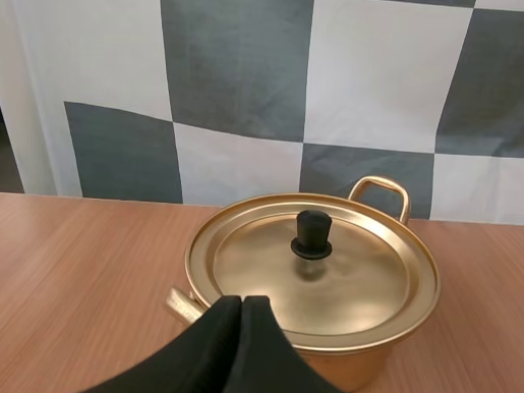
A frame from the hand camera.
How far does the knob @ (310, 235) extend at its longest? I'd put the knob @ (310, 235) at 0.033 metres.
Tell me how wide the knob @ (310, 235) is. Maybe 0.021 metres.
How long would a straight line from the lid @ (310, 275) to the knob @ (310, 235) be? Close to 0.026 metres.
